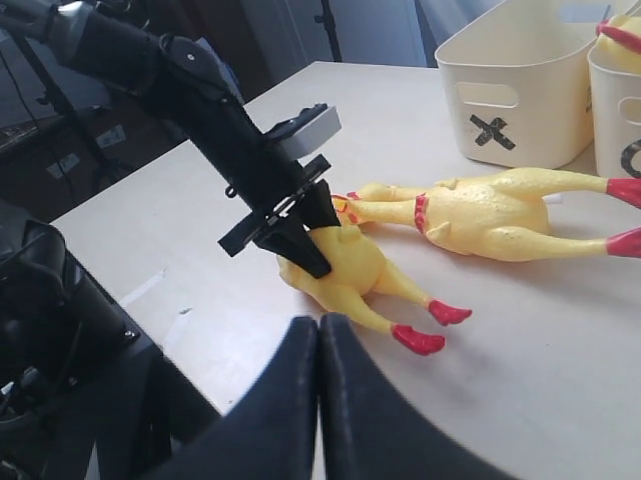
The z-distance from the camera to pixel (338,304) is 45.2cm.
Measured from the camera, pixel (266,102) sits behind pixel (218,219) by 35.2cm.
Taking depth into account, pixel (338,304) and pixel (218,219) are 35.9cm apart.
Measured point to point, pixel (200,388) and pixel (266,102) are 74.7cm apart.
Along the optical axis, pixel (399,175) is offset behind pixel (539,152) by 11.5cm.
